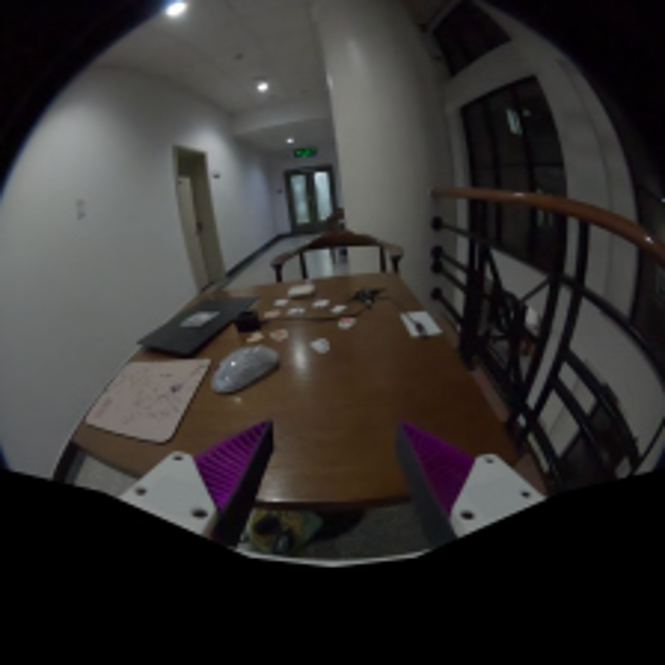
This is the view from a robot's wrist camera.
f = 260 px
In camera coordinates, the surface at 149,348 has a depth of 0.54 m.
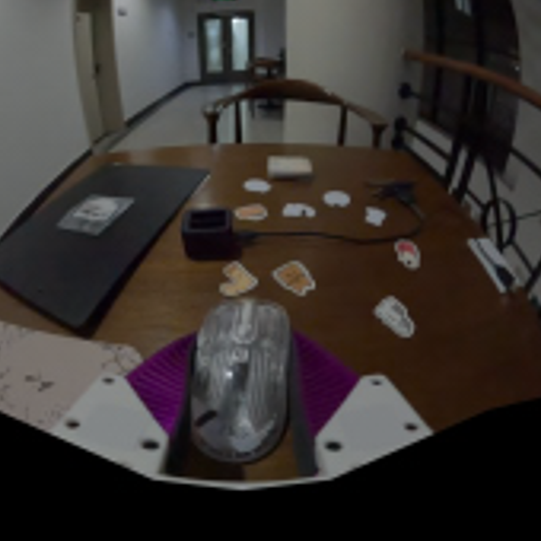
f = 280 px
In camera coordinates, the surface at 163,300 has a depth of 0.24 m.
